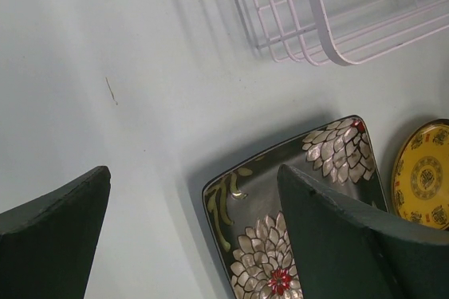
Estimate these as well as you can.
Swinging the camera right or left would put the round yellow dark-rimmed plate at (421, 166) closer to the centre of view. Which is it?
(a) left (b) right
b
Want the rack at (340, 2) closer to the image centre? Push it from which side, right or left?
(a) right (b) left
a
